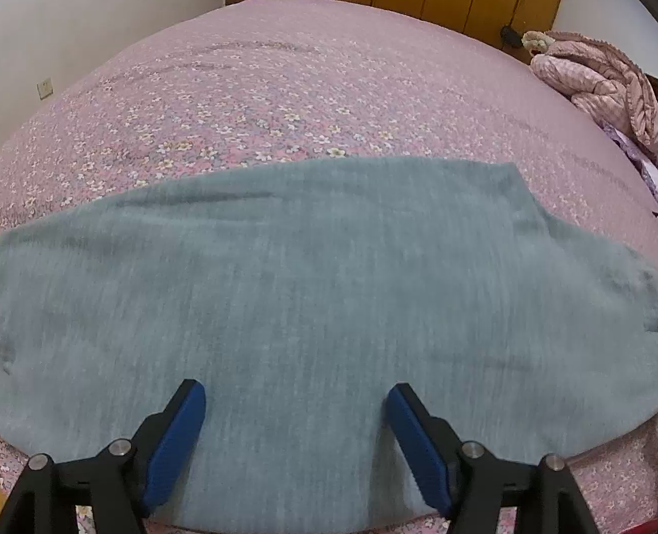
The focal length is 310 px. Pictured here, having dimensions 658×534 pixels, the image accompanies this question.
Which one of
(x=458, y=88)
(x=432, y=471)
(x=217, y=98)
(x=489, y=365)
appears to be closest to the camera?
(x=432, y=471)

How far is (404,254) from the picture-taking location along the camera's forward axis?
0.547ft

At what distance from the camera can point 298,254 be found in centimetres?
15.5

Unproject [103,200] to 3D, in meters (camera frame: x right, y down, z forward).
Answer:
(-0.140, -0.048, 0.155)

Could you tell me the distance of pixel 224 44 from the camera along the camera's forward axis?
1.191ft

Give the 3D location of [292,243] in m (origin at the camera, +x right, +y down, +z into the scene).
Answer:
(-0.019, -0.012, 0.158)

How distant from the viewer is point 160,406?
10.5cm

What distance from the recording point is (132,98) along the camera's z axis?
24.8 cm

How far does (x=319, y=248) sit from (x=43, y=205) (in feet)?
0.694

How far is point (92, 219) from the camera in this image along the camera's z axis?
0.483ft

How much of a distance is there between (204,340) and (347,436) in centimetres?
7.4

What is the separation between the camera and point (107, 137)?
205mm

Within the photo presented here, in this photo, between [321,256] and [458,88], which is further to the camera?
[458,88]

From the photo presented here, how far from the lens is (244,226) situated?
159 mm

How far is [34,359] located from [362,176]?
0.711ft

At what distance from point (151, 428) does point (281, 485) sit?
5.8 cm

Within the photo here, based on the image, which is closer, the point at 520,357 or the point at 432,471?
the point at 432,471

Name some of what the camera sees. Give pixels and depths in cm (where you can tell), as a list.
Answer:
- pink quilted jacket [609, 82]
- white wall [31, 37]
- pink flowered bed [298, 88]: 27.5 cm
